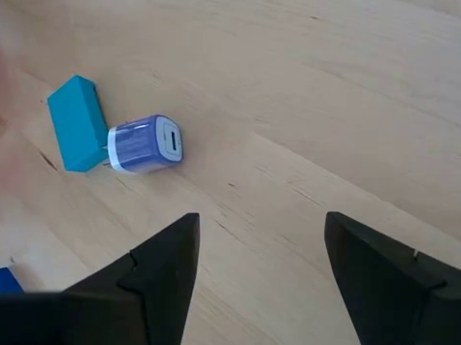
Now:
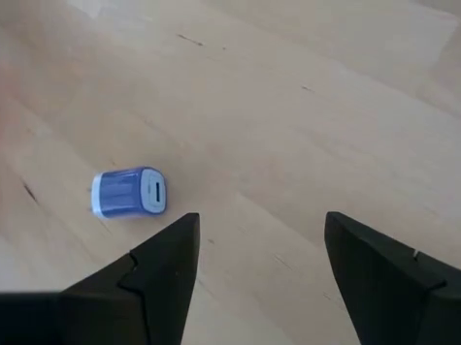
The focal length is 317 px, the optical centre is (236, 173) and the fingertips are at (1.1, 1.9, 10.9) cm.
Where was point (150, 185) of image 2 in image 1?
[166, 134]
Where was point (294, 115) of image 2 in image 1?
[307, 48]
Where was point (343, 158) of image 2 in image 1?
[363, 86]
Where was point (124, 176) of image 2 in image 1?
[138, 128]
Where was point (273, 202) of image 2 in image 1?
[292, 139]
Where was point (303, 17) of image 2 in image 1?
out of view
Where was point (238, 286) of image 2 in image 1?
[262, 226]
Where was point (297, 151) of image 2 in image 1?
[313, 84]
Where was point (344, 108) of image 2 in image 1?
[359, 33]
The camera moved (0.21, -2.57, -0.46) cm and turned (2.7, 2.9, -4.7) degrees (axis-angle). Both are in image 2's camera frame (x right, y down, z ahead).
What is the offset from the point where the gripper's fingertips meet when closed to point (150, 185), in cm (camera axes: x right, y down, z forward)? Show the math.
Same point in image 1: (166, 134)
Lens distortion: small
Corrected for the turn = (166, 134) rotated by (-2.7, -2.9, 4.7) degrees = (152, 142)
Disparity in y = 142 - 185 = -43 px
Pixels from centre = 142 - 173 = -31 px
Depth = (focal length * move down - pixels from centre * move ahead) / disparity = (317 * (-2.57) - (-31) * (-0.46)) / (-43) = (-814.69 - 14.26) / (-43) = -828.95 / (-43) = 19.3 cm
Right of the camera = (x - centre x) * depth / focal length = (150 - 236) * 19.3 / 317 = -5.2 cm
Down from the camera = (y - centre y) * depth / focal length = (185 - 173) * 19.3 / 317 = 0.7 cm
Offset = (right, down, depth) - fingertips = (-5.2, 0.7, 19.3) - (1.1, 1.9, 10.9) = (-6.3, -1.2, 8.4) cm
Would the fingertips close on that exact spot? no
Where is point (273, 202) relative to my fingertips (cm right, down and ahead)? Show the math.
Same point in image 1: (292, 139)
Lens distortion: small
Corrected for the turn = (292, 139) rotated by (-2.7, -2.9, 4.7) degrees = (277, 158)
Disparity in y = 158 - 202 = -44 px
Pixels from centre = 158 - 173 = -15 px
Depth = (focal length * move down - pixels from centre * move ahead) / disparity = (317 * (-2.57) - (-15) * (-0.46)) / (-44) = (-814.69 - 6.9) / (-44) = -821.59 / (-44) = 18.7 cm
Right of the camera = (x - centre x) * depth / focal length = (273 - 236) * 18.7 / 317 = 2.2 cm
Down from the camera = (y - centre y) * depth / focal length = (202 - 173) * 18.7 / 317 = 1.7 cm
Offset = (right, down, depth) - fingertips = (2.2, 1.7, 18.7) - (1.1, 1.9, 10.9) = (1.1, -0.2, 7.8) cm
Would the fingertips close on that exact spot? no
